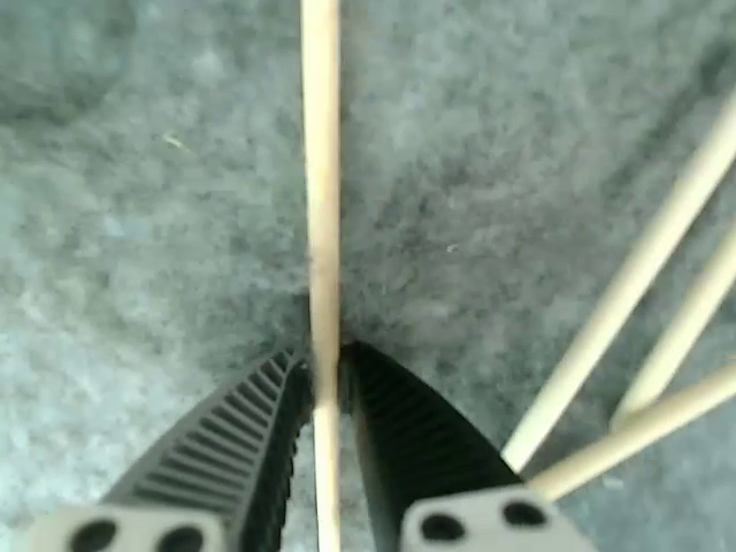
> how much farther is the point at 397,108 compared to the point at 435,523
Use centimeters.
2.8 centimetres
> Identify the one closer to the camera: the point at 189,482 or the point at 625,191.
the point at 189,482
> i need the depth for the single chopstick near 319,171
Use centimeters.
10.2 centimetres
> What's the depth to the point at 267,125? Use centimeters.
10.1 centimetres
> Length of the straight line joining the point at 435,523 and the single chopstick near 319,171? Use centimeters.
6.5 centimetres
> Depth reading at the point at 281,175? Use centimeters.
10.6 centimetres
